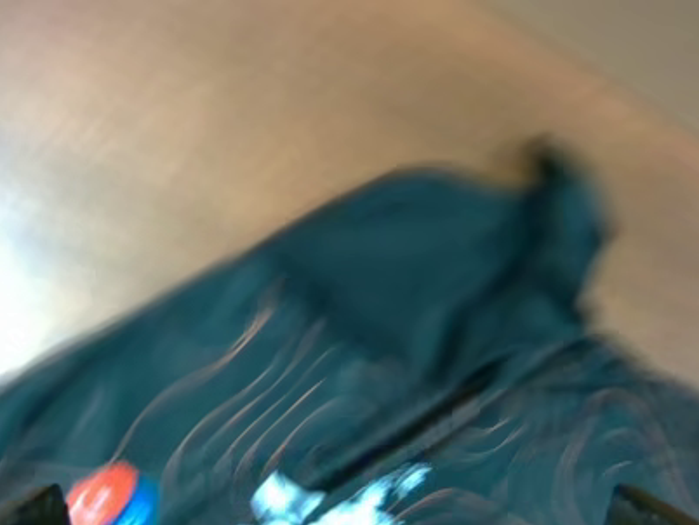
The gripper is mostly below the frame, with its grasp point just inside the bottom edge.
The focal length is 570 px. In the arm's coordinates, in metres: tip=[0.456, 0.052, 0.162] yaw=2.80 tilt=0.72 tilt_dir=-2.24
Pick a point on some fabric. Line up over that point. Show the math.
Fabric: pixel (381, 416)
Where the gripper would land: (234, 466)
Gap right in the image ~ 0.071 m
Gap up in the image ~ 0.023 m
Image right, in the arm's axes = (cos(yaw), sin(yaw)) = (cos(2.80), sin(2.80)) = (-0.942, 0.335)
Image up, in the arm's axes = (-sin(yaw), cos(yaw)) = (-0.335, -0.942)
Move = gap right * image right + gap up * image up = 0.071 * (-0.942, 0.335) + 0.023 * (-0.335, -0.942) = (-0.075, 0.002) m
Target = tip + move = (0.456, 0.052) + (-0.075, 0.002) = (0.381, 0.054) m
Distance to move = sqrt((-0.075)**2 + 0.002**2) = 0.075 m
Already lined up (within 0.02 m)? 0.075 >= 0.02, so no
